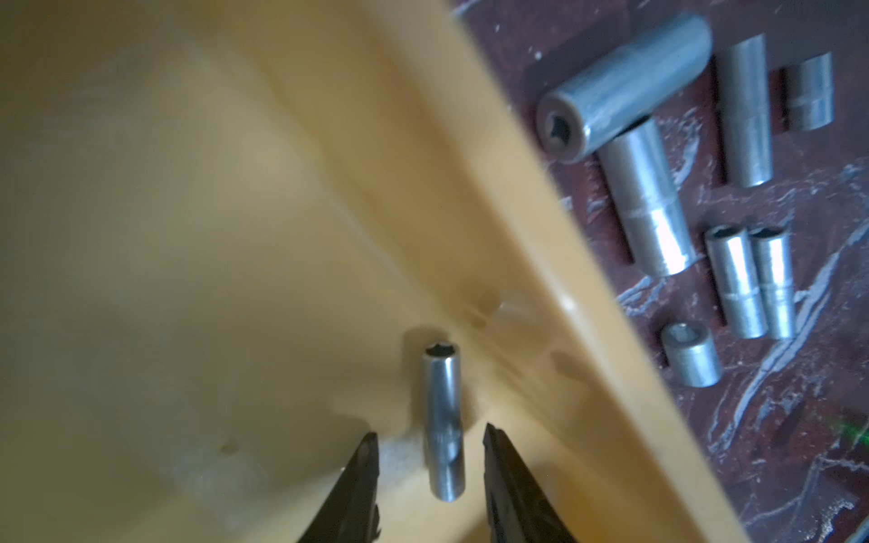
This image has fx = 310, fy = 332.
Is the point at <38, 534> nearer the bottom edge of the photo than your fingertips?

Yes.

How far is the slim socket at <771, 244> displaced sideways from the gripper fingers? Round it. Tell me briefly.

About 5 in right, I think.

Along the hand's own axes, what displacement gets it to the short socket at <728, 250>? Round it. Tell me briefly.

About 4 in right, 2 in up and 2 in forward.

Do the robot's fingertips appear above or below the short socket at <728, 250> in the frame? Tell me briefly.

In the frame, the robot's fingertips are below the short socket at <728, 250>.

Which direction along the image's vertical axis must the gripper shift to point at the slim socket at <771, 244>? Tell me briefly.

Go up.

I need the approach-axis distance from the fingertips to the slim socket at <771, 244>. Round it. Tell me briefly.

The slim socket at <771, 244> is 2 in ahead.

